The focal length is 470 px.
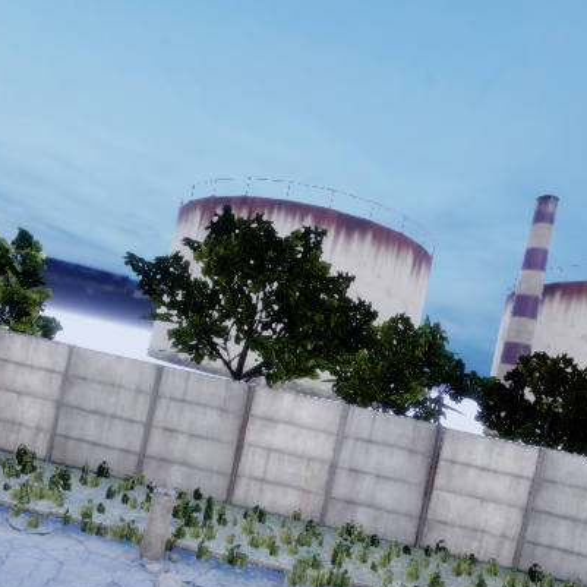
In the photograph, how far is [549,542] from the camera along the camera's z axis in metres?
13.6

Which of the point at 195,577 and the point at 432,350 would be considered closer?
the point at 195,577

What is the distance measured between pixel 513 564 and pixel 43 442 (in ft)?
48.3

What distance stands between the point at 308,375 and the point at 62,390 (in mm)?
8187

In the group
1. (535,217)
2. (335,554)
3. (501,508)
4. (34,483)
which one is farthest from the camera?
(535,217)

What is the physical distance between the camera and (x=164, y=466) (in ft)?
44.8

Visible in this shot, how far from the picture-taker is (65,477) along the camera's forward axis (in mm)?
12309

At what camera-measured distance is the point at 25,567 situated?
7650 millimetres

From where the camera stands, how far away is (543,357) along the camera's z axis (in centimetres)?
1885

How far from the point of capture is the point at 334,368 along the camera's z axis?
881 inches

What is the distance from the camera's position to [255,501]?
1357 centimetres

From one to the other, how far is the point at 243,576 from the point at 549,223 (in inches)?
3178

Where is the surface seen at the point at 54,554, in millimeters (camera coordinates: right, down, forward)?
(-4681, 5122, 8338)

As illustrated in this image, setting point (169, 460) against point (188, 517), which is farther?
point (169, 460)

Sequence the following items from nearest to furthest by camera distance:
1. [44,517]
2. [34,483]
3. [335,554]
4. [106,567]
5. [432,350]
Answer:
[106,567] < [44,517] < [335,554] < [34,483] < [432,350]

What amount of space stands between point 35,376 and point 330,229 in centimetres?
6808

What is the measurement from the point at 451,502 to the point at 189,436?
810 cm

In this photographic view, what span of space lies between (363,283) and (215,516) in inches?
2758

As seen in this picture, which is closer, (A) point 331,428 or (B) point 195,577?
(B) point 195,577

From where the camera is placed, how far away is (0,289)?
49.9 ft

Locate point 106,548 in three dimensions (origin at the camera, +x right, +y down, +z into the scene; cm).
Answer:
(-395, 539, 905)

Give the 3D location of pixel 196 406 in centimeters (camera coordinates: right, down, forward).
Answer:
(-299, 352, 1386)

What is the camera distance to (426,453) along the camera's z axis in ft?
45.6
